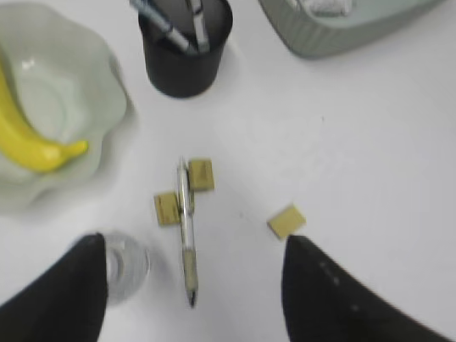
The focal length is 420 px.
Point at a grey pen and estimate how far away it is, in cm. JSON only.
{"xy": [183, 193], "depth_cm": 41.3}
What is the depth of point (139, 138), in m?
0.43
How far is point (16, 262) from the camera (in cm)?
39.4
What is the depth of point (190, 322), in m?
0.39
